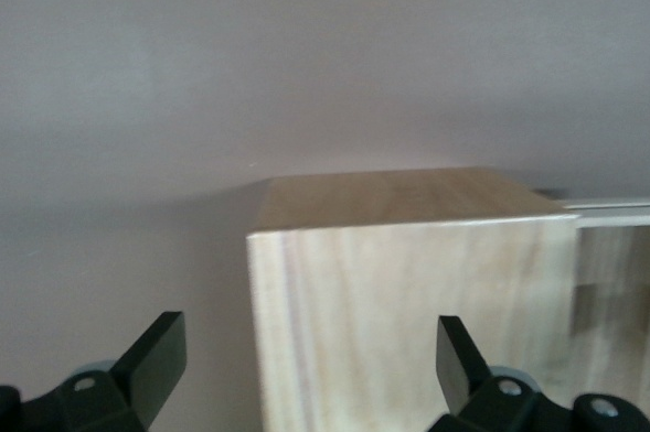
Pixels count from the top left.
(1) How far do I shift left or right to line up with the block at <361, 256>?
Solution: right by 2.7 centimeters
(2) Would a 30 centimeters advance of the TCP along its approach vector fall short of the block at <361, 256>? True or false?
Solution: false
